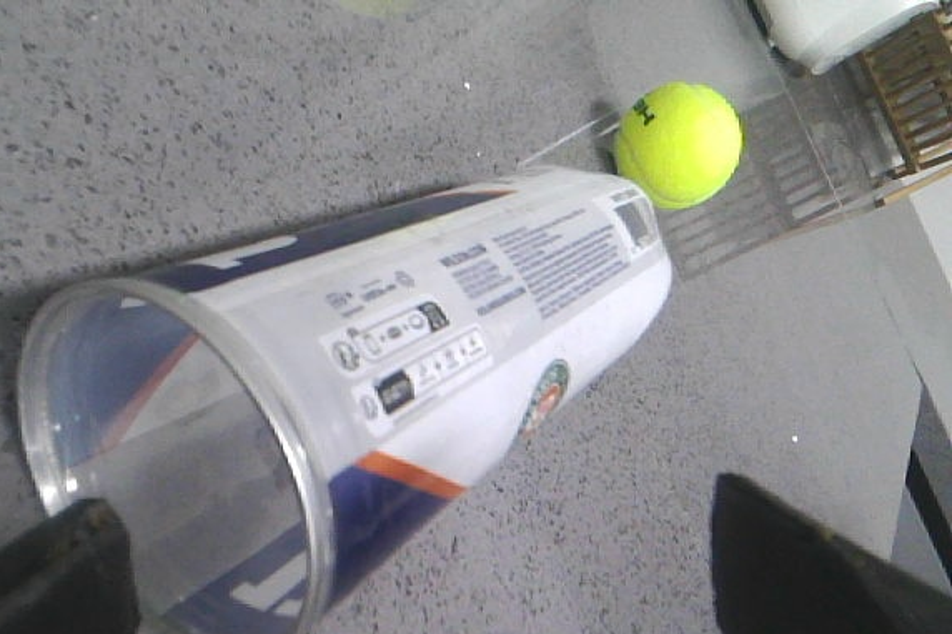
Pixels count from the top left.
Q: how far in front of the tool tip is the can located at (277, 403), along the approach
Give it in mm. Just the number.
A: 16
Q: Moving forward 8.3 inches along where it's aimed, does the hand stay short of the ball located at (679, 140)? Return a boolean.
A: true
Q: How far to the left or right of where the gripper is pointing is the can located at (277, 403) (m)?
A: left: 0.021
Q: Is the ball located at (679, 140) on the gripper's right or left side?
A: right
